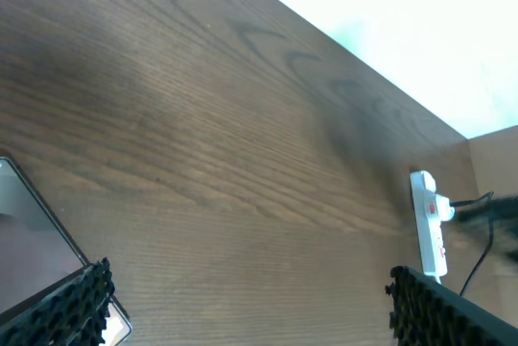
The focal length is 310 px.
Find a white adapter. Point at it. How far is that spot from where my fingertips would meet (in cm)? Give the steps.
Where the fingertips would meet: at (255, 284), depth ≈ 9.5 cm
White adapter: at (434, 210), depth ≈ 59.4 cm
Forward = object depth - fingertip depth = 59.4 - 9.5 = 49.9 cm
Right of the fingertips ≈ 33.7 cm
Down from the fingertips ≈ 3.8 cm
Total distance = √(forward² + right² + down²) = √(49.9² + 33.7² + 3.8²) = 60.3 cm
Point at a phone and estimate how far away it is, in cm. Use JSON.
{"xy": [16, 253], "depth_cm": 20.9}
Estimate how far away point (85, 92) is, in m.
0.27
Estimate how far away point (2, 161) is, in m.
0.21
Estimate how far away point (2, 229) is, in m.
0.21
